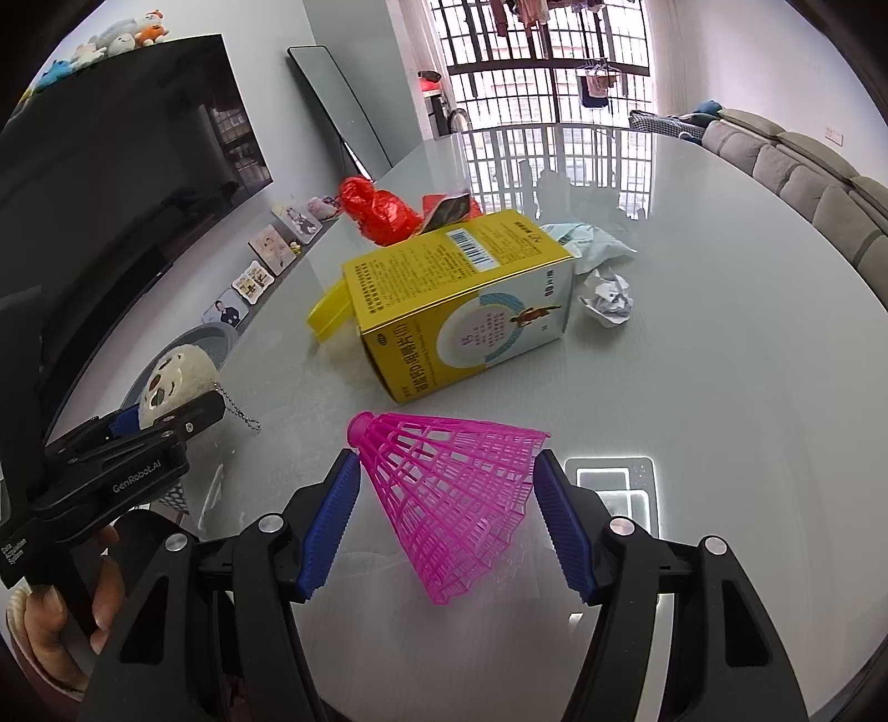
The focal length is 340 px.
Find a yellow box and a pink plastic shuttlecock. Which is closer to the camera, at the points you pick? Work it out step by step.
Yellow box: at (451, 301), depth ≈ 15.3 cm
Pink plastic shuttlecock: at (451, 482), depth ≈ 10.6 cm
Compare the depths: 10.6 < 15.3
Answer: pink plastic shuttlecock
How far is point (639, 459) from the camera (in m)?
0.147
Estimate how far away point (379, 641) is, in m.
0.115
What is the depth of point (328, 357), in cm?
24.4
